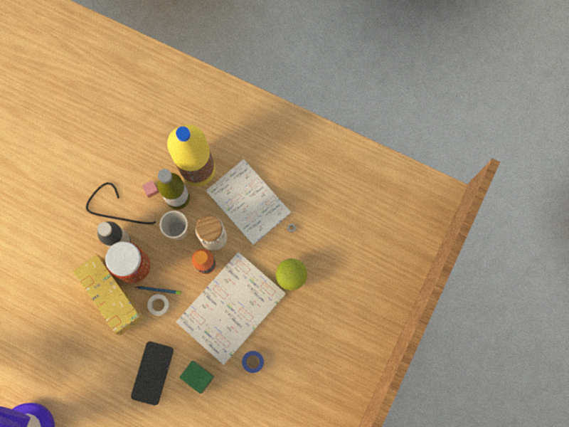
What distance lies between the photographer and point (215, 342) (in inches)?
75.40

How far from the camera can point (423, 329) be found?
1.721 metres

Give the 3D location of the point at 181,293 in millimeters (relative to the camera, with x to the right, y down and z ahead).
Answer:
(-252, 196, 1950)

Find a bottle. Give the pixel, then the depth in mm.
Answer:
(203, 261), 1848 mm

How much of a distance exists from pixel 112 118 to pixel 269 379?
2.526ft

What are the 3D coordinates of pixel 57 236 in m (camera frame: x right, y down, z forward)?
(-0.565, 0.057, 1.978)

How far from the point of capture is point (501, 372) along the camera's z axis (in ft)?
9.238

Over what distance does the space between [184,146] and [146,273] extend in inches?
14.72

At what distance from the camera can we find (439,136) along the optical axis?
2989 millimetres

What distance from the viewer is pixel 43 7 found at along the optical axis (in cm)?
210.0

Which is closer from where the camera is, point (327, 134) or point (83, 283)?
point (83, 283)

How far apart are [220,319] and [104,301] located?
0.278 metres

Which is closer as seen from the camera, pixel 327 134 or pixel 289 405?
pixel 289 405

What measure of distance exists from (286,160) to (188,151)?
0.342 metres

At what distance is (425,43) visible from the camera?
10.049 ft

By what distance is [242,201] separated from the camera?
198.5 cm

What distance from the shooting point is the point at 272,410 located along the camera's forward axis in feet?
6.219
